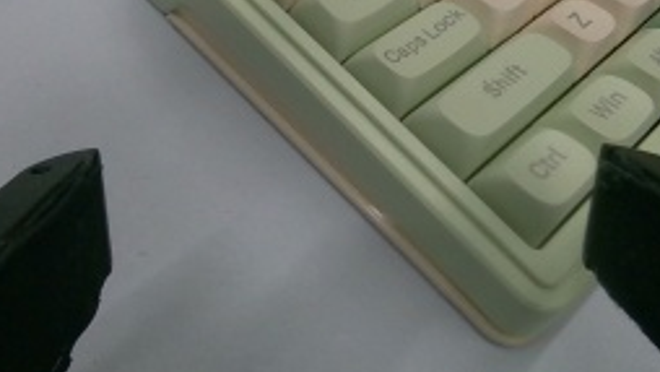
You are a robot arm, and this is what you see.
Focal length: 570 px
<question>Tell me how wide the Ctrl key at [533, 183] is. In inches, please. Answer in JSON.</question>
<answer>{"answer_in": 0.6}</answer>
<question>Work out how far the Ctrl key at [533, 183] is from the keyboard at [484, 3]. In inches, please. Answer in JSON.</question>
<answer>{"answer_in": 1.9}</answer>
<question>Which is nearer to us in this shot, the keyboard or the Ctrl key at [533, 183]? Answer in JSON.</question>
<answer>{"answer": "Ctrl key"}</answer>
